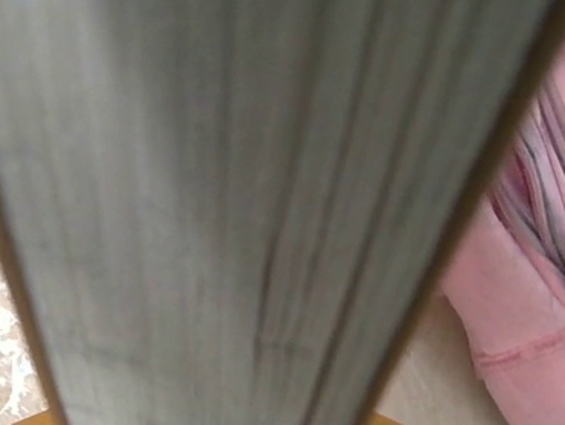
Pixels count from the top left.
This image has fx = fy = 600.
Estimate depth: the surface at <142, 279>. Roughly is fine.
About 5 cm from the camera.
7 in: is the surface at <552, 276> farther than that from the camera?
yes
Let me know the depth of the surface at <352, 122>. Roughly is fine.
Roughly 5 cm.
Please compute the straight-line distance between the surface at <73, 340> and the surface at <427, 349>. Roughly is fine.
About 26 cm.
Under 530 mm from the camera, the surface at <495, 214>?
yes
